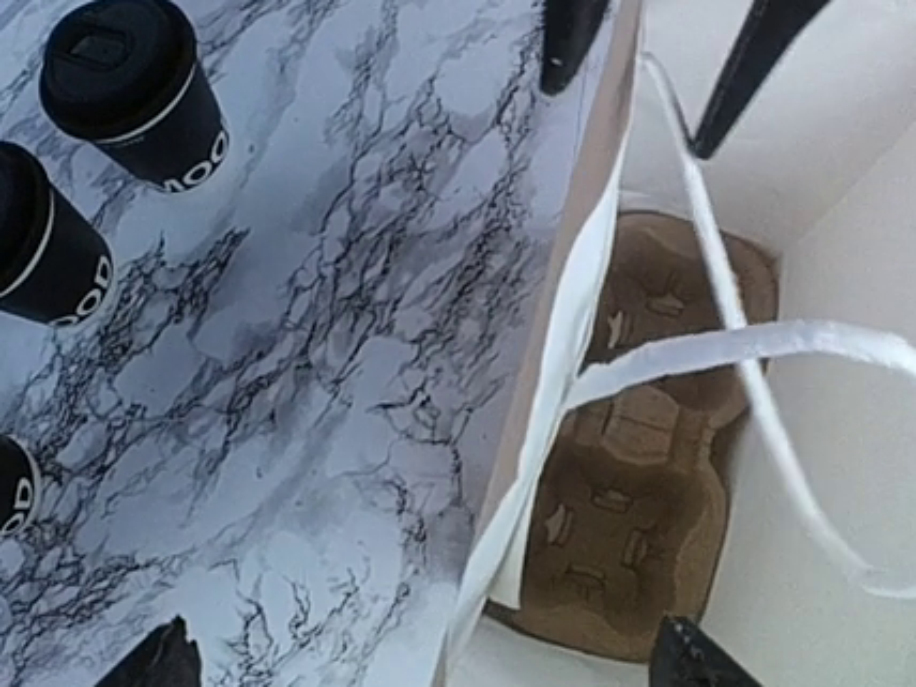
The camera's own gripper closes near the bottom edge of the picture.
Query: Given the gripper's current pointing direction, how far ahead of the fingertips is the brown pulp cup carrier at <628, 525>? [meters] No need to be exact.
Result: 0.20
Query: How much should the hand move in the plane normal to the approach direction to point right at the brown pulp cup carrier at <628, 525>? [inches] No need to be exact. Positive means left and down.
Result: -4, 6
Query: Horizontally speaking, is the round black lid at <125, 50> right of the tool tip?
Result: No
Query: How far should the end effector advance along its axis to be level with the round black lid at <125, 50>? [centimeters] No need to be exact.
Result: 29
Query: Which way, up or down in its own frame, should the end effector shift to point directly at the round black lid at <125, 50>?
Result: up
